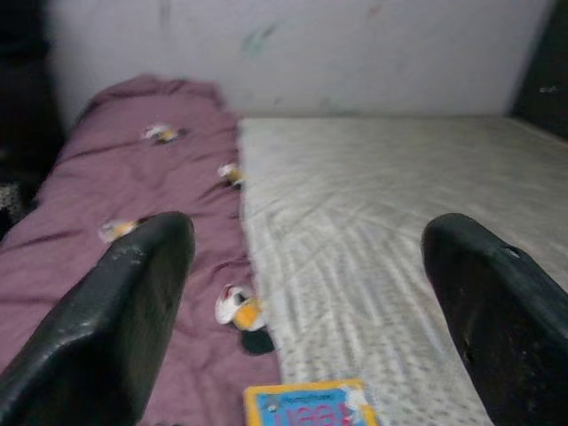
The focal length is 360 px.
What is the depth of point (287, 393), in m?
0.45
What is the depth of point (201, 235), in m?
0.69
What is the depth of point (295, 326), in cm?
56.3
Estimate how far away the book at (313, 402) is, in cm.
46.4
